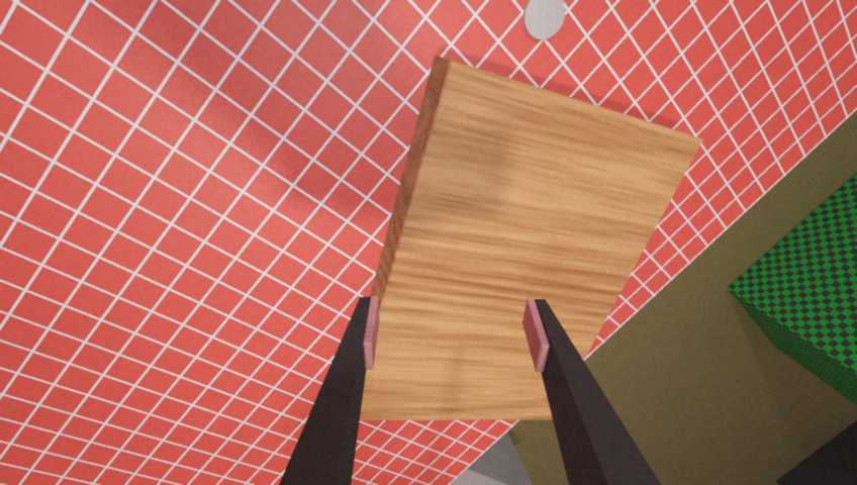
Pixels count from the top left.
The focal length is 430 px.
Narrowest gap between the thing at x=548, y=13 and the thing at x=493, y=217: 0.020 m
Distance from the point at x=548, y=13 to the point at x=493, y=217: 0.096 m
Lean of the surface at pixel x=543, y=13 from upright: 90°
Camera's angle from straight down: 32°
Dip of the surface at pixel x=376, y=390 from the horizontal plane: 0°
